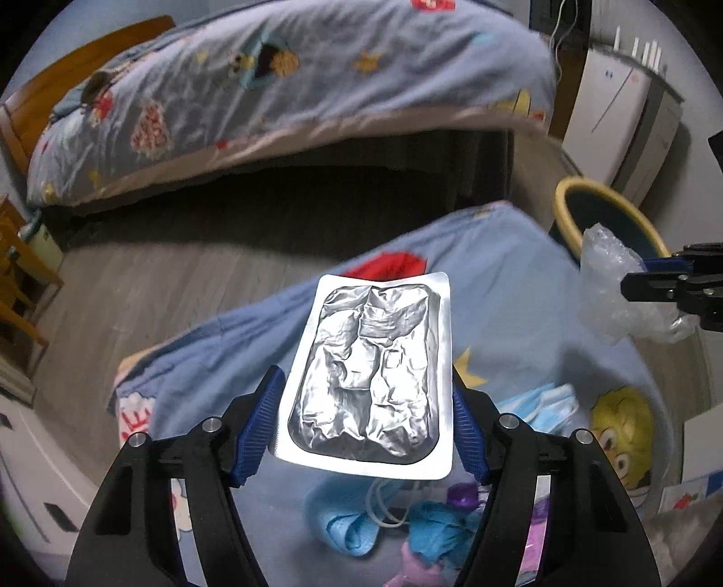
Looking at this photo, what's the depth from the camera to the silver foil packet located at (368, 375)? The silver foil packet located at (368, 375) sits about 10.3 cm away.
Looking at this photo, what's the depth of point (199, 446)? Point (199, 446) sits about 6.0 cm away.
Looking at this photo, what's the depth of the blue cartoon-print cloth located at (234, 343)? The blue cartoon-print cloth located at (234, 343) sits about 21.1 cm away.
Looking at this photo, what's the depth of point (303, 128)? Point (303, 128) sits about 39.7 cm away.
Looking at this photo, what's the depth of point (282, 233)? Point (282, 233) sits about 62.5 cm away.
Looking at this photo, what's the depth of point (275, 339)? Point (275, 339) sits about 21.3 cm away.
